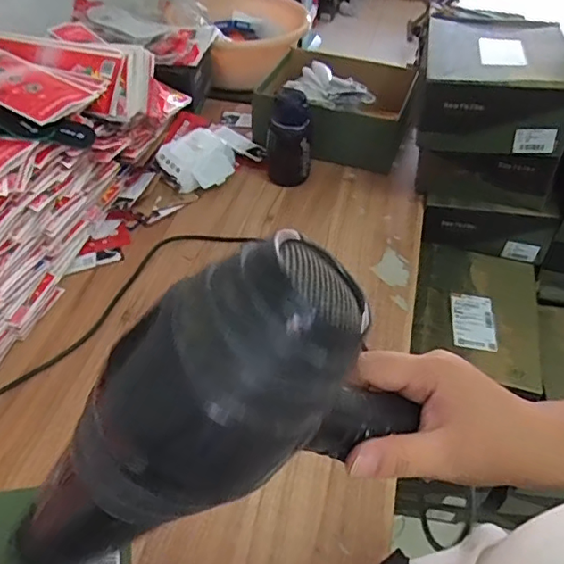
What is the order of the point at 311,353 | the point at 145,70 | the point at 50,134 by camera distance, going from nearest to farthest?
the point at 311,353, the point at 50,134, the point at 145,70

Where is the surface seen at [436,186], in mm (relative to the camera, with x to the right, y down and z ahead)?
(309, -192, 1091)

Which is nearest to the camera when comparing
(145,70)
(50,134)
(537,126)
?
(50,134)

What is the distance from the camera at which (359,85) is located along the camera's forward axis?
1.14m

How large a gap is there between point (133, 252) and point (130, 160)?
0.20 meters

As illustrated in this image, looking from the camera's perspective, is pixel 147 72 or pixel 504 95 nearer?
pixel 504 95

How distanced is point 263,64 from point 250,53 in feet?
0.17

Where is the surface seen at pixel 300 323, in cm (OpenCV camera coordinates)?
(0.6, 1.4, 18.8)

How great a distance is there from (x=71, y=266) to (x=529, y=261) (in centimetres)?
91.3

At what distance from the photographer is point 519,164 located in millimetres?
1001

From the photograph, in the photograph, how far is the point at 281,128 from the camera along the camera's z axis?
1.08m

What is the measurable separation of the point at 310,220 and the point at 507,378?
46.3 cm

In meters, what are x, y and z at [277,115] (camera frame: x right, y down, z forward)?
(-0.008, -0.328, 1.077)

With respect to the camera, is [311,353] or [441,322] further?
[441,322]

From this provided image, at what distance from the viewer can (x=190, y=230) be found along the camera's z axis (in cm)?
108.3

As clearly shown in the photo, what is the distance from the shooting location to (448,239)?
1.13m

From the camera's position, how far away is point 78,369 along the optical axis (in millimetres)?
839

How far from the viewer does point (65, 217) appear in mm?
930

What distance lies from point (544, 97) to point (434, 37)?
0.28 meters

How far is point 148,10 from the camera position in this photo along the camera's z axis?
1.51 meters

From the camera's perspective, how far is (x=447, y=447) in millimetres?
286

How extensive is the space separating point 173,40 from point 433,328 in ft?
2.85
